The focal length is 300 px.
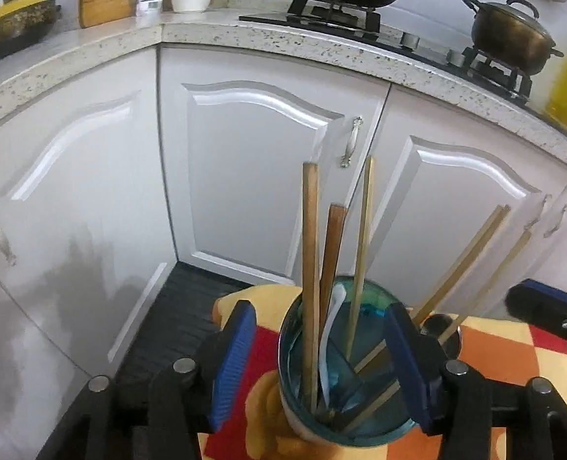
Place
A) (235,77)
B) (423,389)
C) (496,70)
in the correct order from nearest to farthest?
(423,389) → (235,77) → (496,70)

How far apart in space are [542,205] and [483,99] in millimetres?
305

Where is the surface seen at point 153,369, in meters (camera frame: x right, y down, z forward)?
(-0.362, 0.370, 0.702)

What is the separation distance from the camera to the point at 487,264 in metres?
0.632

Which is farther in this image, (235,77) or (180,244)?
(180,244)

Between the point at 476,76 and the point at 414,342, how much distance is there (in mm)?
687

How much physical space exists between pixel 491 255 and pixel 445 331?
58.8cm

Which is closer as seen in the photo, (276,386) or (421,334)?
(421,334)

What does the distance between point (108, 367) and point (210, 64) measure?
0.723m

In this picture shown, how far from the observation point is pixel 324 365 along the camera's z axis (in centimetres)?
22.7

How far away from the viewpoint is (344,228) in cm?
68.0

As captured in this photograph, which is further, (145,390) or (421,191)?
(421,191)

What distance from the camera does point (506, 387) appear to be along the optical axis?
2.39 inches

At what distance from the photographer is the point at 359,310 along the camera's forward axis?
0.235 m

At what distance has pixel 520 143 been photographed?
0.421m

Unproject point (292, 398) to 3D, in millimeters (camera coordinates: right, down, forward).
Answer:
(3, 104, 166)

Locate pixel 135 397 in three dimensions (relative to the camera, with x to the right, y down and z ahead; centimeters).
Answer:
(-4.4, 4.7, 7.0)

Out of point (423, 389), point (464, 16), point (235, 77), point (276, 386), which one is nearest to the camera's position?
point (423, 389)

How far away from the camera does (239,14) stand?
607mm

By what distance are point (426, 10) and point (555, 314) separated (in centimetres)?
104.9

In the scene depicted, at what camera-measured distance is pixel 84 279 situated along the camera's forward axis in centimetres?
49.2

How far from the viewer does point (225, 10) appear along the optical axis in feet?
2.445

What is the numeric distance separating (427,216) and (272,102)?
1.300 feet
